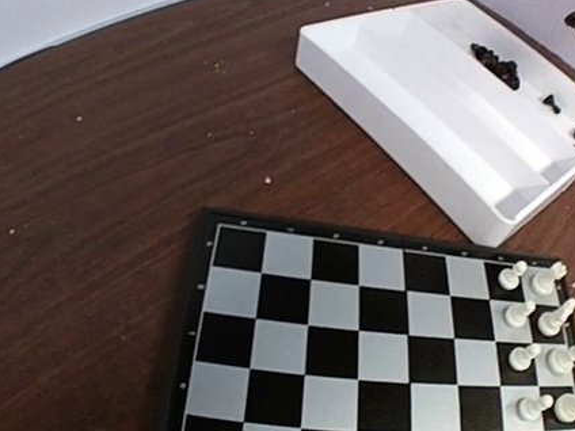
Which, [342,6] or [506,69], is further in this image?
[342,6]

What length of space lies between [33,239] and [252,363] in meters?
0.18

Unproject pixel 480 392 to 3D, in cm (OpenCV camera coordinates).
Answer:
(12.1, 11.0, 25.3)

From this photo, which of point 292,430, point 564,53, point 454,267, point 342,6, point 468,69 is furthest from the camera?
point 564,53

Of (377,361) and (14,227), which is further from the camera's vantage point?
(14,227)

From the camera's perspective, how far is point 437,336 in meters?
0.27

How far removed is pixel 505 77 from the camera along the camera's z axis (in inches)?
18.87

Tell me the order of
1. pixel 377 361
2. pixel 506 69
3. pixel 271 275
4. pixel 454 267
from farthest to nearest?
pixel 506 69
pixel 454 267
pixel 271 275
pixel 377 361

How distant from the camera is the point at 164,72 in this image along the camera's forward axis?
0.42 m

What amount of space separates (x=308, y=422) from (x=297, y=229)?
12.9 centimetres

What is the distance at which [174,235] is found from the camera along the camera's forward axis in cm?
31.4

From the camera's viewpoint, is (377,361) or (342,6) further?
(342,6)

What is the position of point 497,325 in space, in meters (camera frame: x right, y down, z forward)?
(0.143, 0.075, 0.283)

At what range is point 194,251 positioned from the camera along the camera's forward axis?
0.29m

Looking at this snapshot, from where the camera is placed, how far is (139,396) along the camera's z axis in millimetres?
246

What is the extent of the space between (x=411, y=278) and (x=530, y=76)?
1.178 feet

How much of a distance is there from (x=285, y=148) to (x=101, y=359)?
219mm

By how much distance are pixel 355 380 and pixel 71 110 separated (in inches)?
12.90

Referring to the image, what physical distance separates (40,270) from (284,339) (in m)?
0.17

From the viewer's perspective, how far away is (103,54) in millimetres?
428

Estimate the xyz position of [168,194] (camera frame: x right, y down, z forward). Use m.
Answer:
(-0.089, -0.016, 0.334)

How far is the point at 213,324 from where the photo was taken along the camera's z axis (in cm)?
26.2

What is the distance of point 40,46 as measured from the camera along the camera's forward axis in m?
0.45
